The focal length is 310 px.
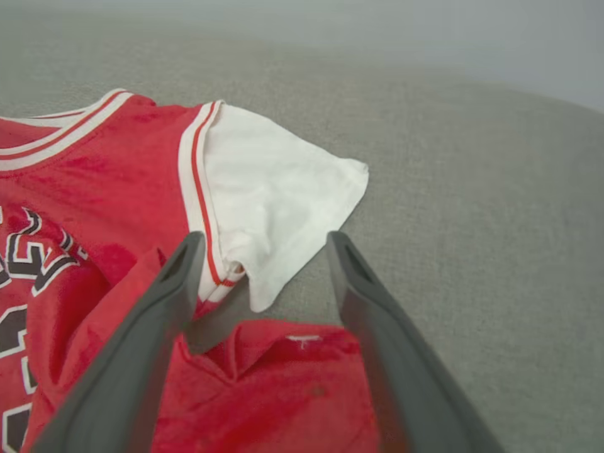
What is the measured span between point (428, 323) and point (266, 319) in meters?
0.10

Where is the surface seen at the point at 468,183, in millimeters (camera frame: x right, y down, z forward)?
(125, -33, 246)

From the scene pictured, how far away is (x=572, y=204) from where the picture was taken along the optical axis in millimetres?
254

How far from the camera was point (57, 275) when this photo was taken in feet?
0.49

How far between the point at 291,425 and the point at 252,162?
156 mm

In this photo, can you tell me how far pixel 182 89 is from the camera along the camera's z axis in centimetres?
25.1

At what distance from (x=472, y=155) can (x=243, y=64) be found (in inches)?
8.44

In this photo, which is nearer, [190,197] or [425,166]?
[190,197]

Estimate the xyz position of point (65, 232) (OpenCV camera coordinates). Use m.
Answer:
(-0.146, 0.004, 0.171)

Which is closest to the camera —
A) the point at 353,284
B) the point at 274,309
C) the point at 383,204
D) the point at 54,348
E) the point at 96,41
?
the point at 353,284

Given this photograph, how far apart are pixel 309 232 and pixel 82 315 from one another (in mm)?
141

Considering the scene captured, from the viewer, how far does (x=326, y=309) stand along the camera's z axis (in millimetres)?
185

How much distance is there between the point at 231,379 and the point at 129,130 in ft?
0.59

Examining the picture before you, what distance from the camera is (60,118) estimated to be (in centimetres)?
20.7

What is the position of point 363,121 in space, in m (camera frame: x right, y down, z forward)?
(0.050, -0.088, 0.261)

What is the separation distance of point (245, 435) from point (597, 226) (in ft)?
0.94

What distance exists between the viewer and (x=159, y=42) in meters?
0.28

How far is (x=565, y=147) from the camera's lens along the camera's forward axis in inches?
11.32

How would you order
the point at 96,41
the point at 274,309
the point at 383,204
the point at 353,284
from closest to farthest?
the point at 353,284 → the point at 274,309 → the point at 383,204 → the point at 96,41

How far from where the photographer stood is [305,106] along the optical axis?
26.1 centimetres

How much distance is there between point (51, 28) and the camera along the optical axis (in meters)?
0.28

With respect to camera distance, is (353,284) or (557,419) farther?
(557,419)
